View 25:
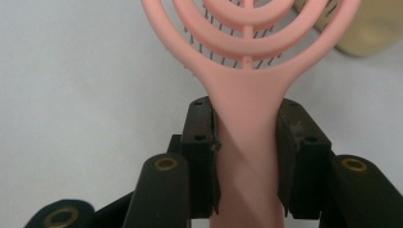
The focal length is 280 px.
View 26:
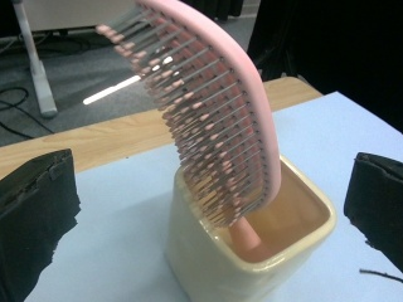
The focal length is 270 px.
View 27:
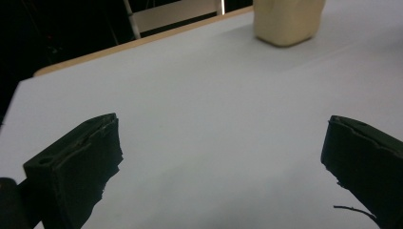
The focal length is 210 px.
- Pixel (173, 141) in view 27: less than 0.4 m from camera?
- yes
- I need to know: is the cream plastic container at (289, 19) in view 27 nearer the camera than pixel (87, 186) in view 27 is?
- no
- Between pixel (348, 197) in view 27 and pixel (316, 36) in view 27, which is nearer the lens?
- That would be pixel (348, 197) in view 27.
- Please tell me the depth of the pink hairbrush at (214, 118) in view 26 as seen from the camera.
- Around 0.11 m.
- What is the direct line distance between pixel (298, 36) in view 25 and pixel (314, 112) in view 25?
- ~0.11 m
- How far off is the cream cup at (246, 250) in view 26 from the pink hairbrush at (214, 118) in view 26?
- That's roughly 0.12 m.
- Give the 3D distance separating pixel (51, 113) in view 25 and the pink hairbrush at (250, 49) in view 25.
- Roughly 0.14 m.
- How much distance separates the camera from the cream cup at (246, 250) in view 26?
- I'd estimate 0.19 m.
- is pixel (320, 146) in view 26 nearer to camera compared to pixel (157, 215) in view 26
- no
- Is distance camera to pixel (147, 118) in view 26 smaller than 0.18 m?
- no
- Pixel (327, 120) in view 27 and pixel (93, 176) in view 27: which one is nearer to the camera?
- I'd say pixel (93, 176) in view 27.
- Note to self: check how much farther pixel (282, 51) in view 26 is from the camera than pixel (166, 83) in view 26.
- Something like 1.20 m.
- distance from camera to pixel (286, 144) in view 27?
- Looks like 0.18 m.
